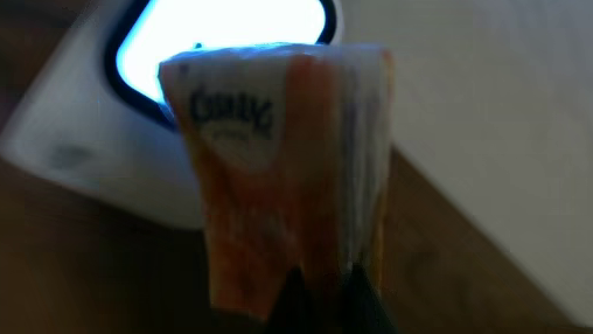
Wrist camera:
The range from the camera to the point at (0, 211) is 154 millimeters.
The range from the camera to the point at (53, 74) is 172 millimeters.
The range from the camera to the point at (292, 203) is 87 millimeters.
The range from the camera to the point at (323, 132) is 79 millimeters.
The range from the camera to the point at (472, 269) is 409 millimeters.
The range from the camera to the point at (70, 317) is 165 millimeters.
